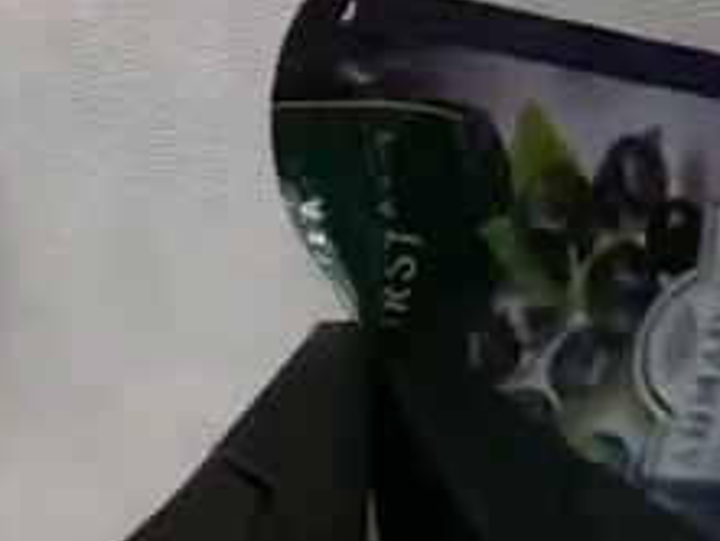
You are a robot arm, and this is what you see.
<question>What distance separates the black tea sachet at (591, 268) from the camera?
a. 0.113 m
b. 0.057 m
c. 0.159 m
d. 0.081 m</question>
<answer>a</answer>
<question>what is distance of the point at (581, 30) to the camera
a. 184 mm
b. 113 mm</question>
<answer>b</answer>
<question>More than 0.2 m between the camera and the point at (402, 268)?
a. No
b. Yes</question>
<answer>a</answer>
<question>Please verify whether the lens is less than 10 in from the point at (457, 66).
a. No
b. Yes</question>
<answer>b</answer>
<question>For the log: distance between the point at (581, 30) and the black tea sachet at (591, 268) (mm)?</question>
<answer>25 mm</answer>
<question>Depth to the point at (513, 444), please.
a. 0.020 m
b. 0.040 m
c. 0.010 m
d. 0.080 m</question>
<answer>d</answer>
